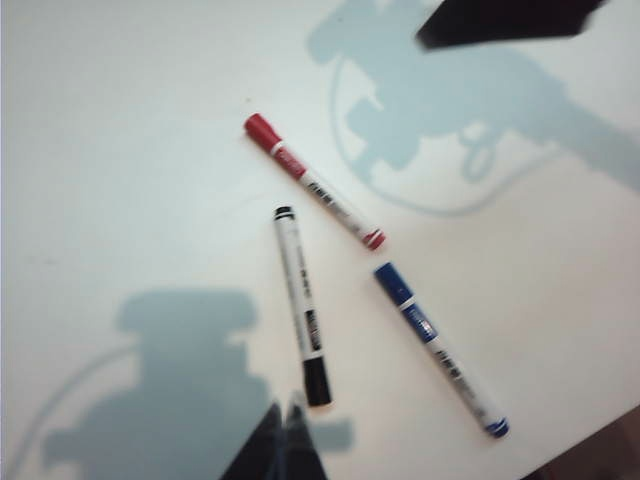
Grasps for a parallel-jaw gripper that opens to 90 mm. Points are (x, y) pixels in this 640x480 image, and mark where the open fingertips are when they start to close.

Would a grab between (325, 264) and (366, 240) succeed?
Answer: No

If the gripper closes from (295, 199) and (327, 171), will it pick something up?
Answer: Yes

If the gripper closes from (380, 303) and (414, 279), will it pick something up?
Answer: No

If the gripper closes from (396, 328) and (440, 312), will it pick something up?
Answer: Yes

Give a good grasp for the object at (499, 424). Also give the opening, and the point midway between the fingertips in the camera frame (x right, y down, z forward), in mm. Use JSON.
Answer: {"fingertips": [[388, 341], [449, 304]], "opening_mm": 56, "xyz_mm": [68, 61, 340]}

